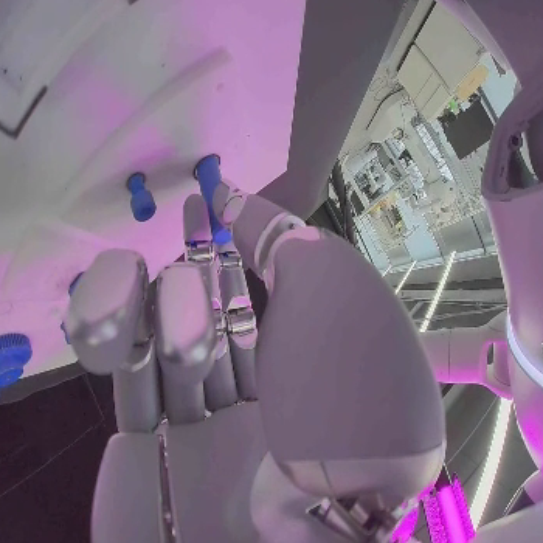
Depth reading at the peg at (207, 182)?
0.126 m

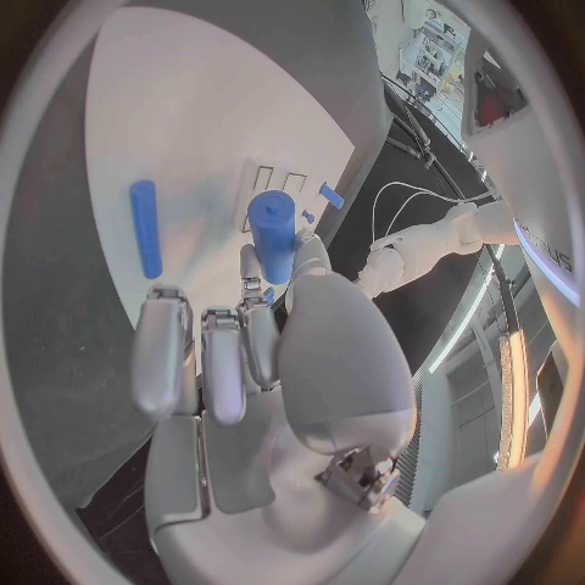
Depth reading at the blue peg at (145, 226)?
0.067 m

